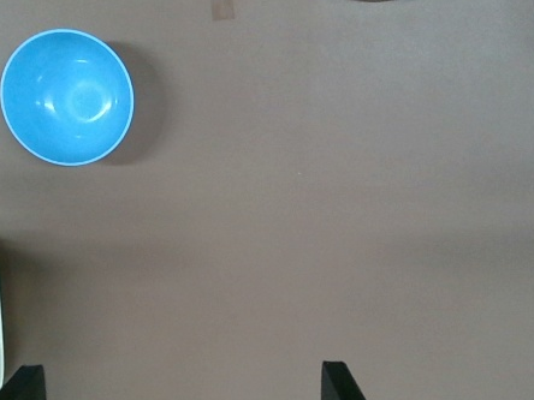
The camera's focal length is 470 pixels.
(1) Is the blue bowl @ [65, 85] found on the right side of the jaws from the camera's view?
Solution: no
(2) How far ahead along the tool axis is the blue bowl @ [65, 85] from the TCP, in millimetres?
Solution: 359
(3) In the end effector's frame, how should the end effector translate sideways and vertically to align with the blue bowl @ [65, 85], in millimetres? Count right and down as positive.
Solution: [-154, -152]
